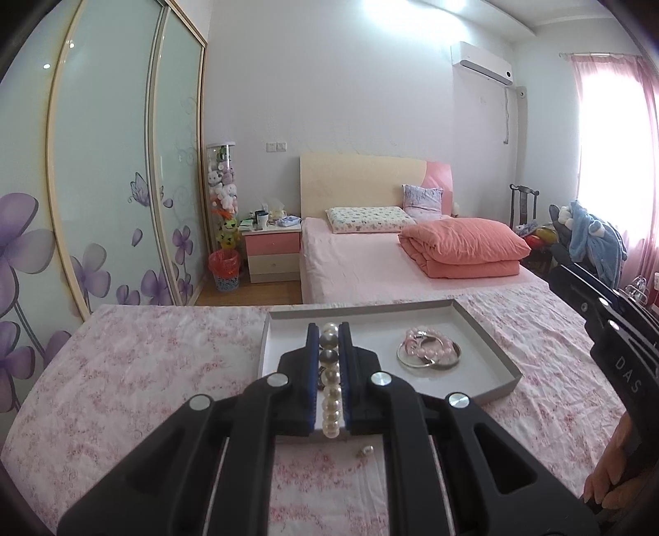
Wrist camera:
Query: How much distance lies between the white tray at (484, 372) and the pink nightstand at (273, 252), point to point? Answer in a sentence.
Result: The Euclidean distance from the white tray at (484, 372) to the pink nightstand at (273, 252) measures 1.827 meters.
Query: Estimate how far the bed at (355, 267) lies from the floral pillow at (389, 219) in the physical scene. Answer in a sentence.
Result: Taking depth into account, the floral pillow at (389, 219) and the bed at (355, 267) are 0.723 meters apart.
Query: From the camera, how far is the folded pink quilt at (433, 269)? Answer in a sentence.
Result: The camera is separated from the folded pink quilt at (433, 269) by 1.217 meters.
